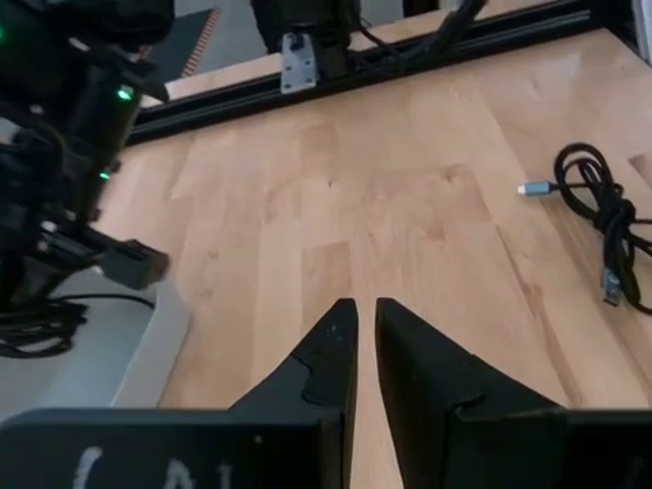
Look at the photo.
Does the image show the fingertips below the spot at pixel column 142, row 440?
No.

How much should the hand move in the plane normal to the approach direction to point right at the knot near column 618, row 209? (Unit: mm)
Go 226 mm to the right and 36 mm down.

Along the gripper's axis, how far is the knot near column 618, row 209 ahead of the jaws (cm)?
24.7 cm more.

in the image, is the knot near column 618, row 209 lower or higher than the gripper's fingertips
In the image, the knot near column 618, row 209 appears higher than the gripper's fingertips.

